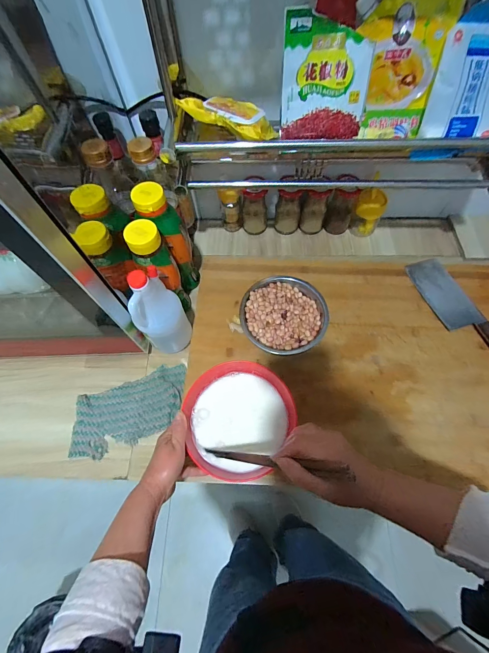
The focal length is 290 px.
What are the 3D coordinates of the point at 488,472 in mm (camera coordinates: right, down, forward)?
(390, 233, 466)

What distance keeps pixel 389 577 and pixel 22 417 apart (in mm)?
1155

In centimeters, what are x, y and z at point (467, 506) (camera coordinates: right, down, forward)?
(21.1, 17.0, 27.6)

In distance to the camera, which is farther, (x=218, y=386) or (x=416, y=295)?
(x=416, y=295)

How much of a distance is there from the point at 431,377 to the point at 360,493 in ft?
1.078

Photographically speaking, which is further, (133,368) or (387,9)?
(133,368)

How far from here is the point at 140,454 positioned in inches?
20.15

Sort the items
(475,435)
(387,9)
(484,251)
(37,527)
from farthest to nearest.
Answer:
(37,527)
(484,251)
(475,435)
(387,9)

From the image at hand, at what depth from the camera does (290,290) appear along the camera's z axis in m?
0.584

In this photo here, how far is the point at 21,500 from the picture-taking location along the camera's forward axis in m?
1.171

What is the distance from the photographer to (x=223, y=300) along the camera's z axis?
23.95 inches

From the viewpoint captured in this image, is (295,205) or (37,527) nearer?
(295,205)

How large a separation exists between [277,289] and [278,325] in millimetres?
78

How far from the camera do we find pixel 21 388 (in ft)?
1.879

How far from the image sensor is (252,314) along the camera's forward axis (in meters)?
0.551

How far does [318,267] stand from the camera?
0.638 m

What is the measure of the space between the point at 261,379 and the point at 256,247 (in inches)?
13.71

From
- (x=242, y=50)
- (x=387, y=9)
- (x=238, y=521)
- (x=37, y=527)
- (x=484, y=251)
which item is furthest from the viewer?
(x=37, y=527)

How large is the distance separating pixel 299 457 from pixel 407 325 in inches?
15.87

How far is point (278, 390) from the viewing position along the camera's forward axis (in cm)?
47.2

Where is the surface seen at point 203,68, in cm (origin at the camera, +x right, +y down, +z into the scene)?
(-6.6, -40.7, 46.1)

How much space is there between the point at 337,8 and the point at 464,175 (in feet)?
1.395

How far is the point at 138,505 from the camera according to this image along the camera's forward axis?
0.343 m
